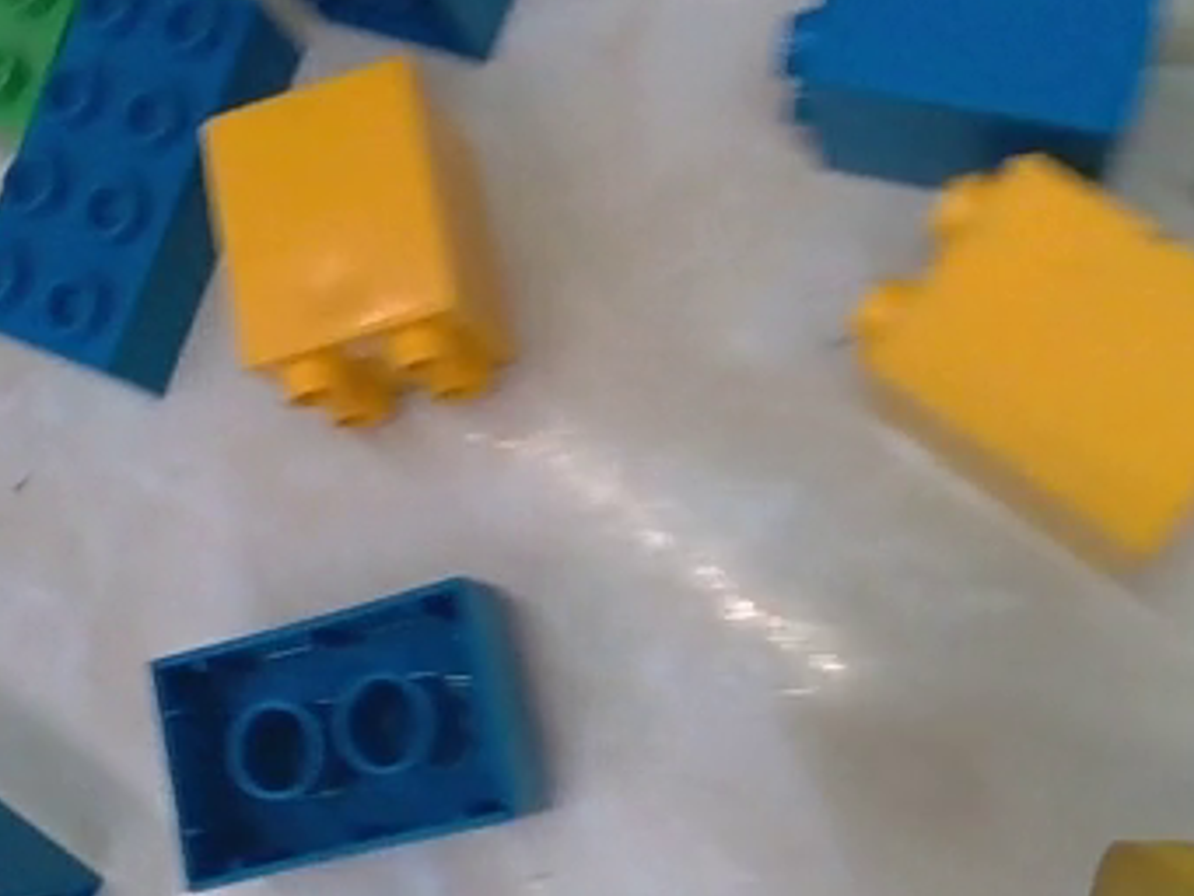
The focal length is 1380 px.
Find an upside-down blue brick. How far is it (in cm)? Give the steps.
Location: (348, 736)
Opposite edges: (320, 617), (373, 845)
Span in pixels = √((373 − 320)² + (845 − 617)²) = 234 px
Actual span ≈ 3.3 cm
Depth = focal length × actual span ÷ span in pixels = 1380 × 3.3 ÷ 234 = 19.5 cm
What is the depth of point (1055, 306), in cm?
15.7
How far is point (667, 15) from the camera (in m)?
0.214
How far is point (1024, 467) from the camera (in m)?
0.155
